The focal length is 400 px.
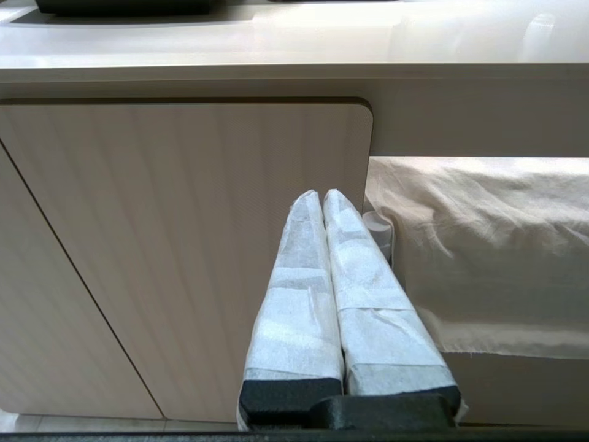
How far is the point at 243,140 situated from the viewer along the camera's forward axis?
425 millimetres

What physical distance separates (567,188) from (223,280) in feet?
2.015

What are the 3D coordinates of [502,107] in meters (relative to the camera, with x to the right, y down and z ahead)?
(0.209, -0.114, 0.404)

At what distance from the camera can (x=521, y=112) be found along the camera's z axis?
0.407 m

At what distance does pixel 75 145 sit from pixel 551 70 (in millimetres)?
487

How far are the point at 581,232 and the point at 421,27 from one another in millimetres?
472

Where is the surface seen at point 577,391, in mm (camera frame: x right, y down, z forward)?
(581, 351, 818)

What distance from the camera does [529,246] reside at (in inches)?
27.06

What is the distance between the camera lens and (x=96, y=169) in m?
0.458

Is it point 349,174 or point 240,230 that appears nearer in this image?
point 349,174

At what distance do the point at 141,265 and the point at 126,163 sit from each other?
181 mm

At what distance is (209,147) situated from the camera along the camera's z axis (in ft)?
1.420

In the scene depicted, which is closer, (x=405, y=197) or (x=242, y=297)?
(x=242, y=297)

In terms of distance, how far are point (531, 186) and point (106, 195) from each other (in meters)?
0.688

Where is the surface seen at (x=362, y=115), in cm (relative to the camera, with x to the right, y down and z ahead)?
(6.8, -10.5, 40.2)

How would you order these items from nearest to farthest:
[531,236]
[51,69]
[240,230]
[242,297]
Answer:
1. [51,69]
2. [240,230]
3. [242,297]
4. [531,236]

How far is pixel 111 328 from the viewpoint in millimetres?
699

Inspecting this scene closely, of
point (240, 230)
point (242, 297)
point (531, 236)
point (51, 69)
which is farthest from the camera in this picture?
point (531, 236)

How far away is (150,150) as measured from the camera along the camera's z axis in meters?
0.438

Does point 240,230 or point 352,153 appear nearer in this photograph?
point 352,153

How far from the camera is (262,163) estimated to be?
1.457 ft

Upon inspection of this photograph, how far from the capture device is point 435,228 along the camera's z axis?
0.690 m

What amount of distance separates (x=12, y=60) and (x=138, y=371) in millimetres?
623
